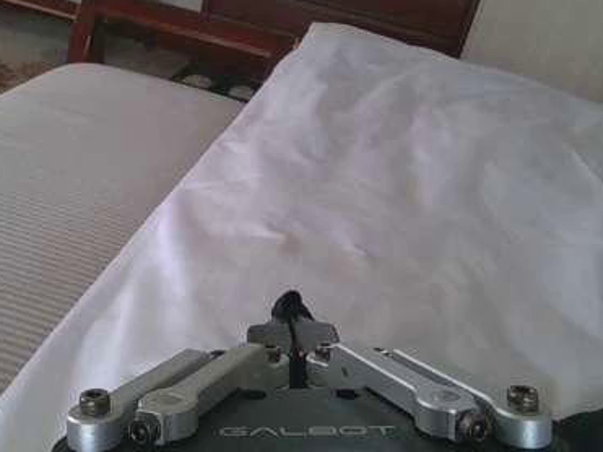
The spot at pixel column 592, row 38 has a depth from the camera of 3.1m.
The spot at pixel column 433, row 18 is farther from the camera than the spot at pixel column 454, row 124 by 1.9m.
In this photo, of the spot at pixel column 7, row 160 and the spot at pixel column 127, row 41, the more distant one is the spot at pixel column 127, row 41.
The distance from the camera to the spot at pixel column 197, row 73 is 3.0m.
